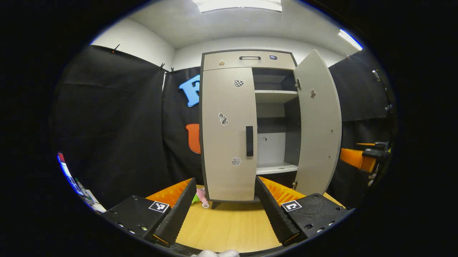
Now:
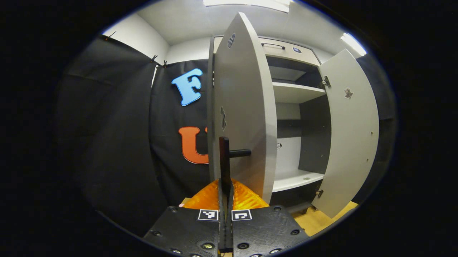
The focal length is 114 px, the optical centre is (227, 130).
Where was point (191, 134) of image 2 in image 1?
[196, 130]
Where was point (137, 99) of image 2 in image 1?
[151, 102]
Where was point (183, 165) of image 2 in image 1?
[188, 155]
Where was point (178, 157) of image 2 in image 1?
[184, 149]
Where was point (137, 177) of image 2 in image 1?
[151, 165]
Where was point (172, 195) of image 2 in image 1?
[179, 180]
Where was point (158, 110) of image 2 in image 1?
[169, 111]
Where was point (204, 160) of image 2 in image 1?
hidden
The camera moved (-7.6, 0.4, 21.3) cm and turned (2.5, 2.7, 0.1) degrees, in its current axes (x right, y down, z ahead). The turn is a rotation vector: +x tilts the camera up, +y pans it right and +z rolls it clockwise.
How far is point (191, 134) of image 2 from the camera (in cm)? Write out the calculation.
In image 1: (196, 130)
Lens distortion: small
Corrected for the turn = (196, 130) rotated by (-2.5, -2.7, -0.1) degrees = (190, 135)
Disparity in x = 190 - 191 = -1 px, too small to triangulate
Depth ~ 78.7 cm
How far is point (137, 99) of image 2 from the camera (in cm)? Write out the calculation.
In image 1: (151, 102)
Lens distortion: too large to triangulate
Depth ~ 61.4 cm
